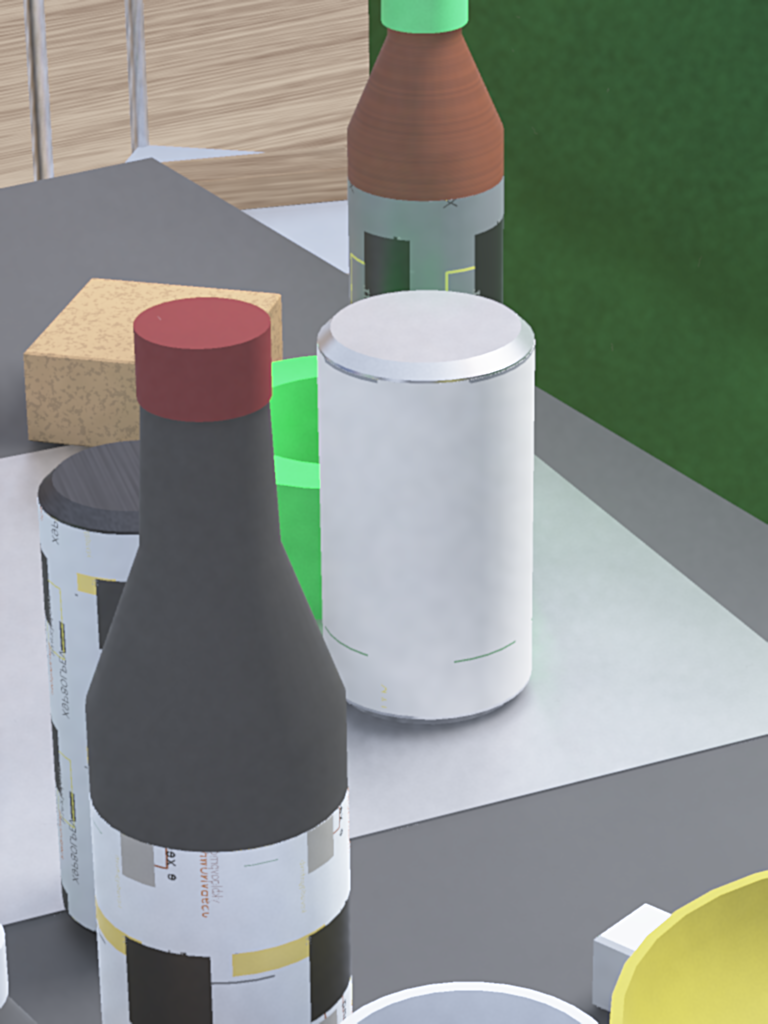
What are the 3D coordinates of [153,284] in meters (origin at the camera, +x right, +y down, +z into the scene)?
(-0.089, -0.088, 1.264)

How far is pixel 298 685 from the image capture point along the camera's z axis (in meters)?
0.734

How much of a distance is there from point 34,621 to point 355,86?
9.324 ft

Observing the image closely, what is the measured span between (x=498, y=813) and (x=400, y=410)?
0.123 meters

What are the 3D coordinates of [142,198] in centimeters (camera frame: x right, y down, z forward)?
(-10.7, -13.9, 146.0)

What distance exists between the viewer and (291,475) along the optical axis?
107.6 cm

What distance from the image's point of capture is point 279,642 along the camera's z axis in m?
0.730

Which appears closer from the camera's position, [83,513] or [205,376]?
[205,376]

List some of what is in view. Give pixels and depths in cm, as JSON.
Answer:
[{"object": "can", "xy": [427, 503], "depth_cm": 98.5}]

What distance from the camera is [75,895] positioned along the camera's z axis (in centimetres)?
90.9

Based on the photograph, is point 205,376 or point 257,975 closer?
point 205,376

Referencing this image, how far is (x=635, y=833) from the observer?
964 millimetres

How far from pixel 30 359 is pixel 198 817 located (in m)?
0.496

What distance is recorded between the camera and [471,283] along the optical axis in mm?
1167

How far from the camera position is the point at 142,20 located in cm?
275.9

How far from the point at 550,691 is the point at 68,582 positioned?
8.92 inches

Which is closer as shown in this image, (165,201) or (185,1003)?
(185,1003)

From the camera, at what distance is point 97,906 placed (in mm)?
769
